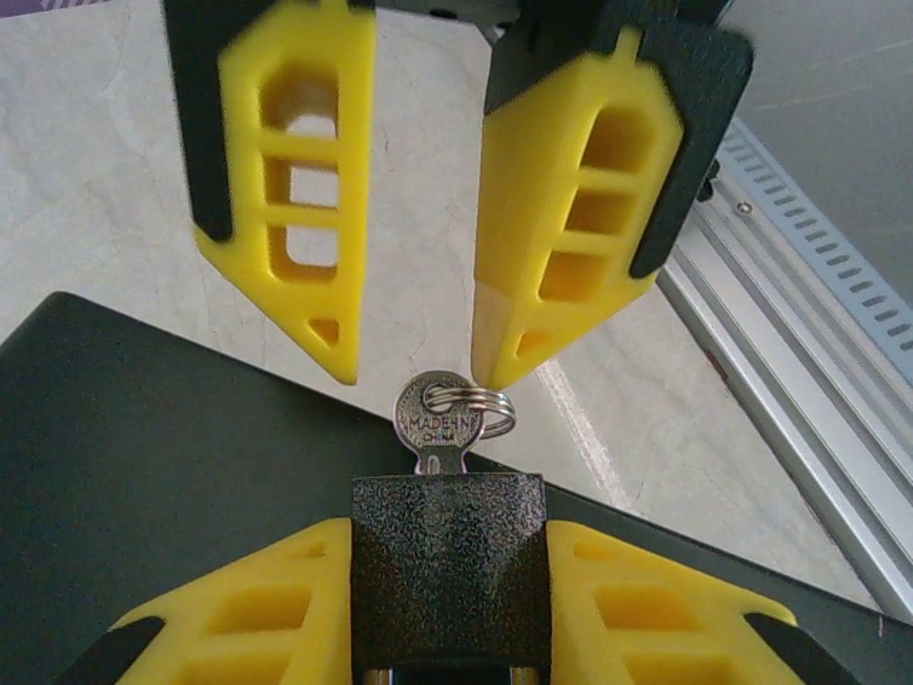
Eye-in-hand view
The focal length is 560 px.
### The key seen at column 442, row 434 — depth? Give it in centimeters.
9.8 cm

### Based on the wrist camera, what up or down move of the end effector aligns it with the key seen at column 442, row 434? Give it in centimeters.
1.5 cm up

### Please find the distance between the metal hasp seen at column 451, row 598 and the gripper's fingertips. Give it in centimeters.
1.5 cm

